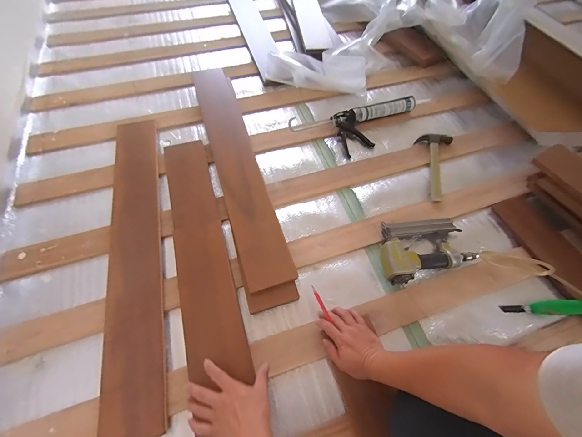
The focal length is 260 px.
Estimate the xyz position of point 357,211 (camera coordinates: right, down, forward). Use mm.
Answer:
(205, -20, 816)

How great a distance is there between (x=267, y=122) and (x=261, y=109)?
0.104 m

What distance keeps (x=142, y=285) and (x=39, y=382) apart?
277 mm

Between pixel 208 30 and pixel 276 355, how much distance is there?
1506 millimetres

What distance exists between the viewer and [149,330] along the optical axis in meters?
0.608

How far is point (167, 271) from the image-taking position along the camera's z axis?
69.6cm

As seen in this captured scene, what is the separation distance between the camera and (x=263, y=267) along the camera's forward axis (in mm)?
662

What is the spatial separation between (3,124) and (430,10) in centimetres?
208.0

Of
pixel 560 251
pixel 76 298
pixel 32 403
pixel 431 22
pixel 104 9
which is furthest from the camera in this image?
pixel 104 9

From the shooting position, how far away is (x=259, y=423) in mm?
432

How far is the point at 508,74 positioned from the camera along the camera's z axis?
3.741ft

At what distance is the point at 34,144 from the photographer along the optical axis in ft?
3.006

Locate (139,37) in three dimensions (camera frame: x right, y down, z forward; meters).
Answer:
(-0.739, -0.881, 1.284)

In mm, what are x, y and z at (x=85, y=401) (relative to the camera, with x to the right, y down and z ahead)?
(-438, 390, 562)

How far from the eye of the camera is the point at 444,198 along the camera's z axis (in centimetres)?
82.7

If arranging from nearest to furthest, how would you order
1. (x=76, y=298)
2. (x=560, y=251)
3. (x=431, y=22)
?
(x=76, y=298) < (x=560, y=251) < (x=431, y=22)

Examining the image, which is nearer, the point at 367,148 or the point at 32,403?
the point at 32,403

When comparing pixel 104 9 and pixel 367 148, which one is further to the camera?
pixel 104 9

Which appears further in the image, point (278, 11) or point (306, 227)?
point (278, 11)

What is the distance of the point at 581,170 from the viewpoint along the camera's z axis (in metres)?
0.754

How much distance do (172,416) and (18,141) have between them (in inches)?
41.33

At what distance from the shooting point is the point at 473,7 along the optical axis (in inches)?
47.24

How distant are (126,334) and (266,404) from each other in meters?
0.355
